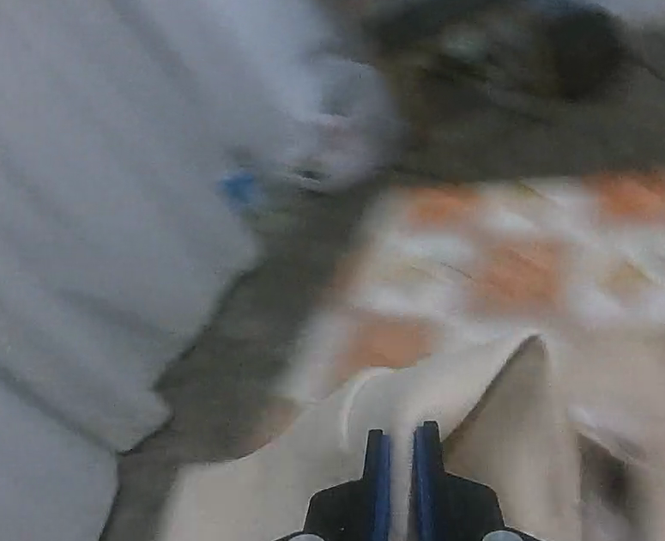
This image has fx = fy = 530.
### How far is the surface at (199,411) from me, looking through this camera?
4.3 feet

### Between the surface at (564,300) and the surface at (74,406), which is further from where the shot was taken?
the surface at (74,406)

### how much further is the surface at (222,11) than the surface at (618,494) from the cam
4.0 feet

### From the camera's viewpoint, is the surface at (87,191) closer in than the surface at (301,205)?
yes

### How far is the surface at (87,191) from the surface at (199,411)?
2.1 feet

